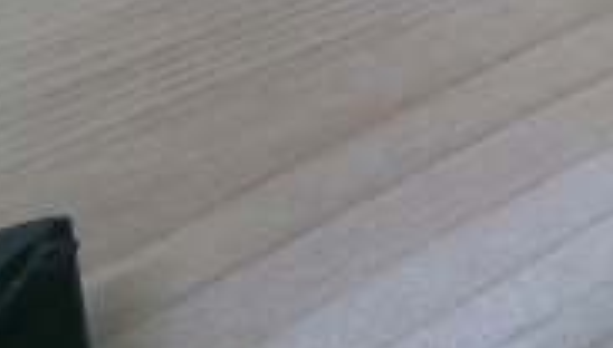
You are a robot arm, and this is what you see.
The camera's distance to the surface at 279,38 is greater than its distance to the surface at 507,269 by 0.8 inches.
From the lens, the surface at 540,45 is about 4.8 inches away.
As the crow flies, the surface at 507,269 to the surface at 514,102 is 1.2 inches.
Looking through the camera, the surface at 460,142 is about 4.5 inches away.
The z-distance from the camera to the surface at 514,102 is 4.6 inches.
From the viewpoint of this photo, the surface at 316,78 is 4.8 inches away.
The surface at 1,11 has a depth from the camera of 5.2 inches.
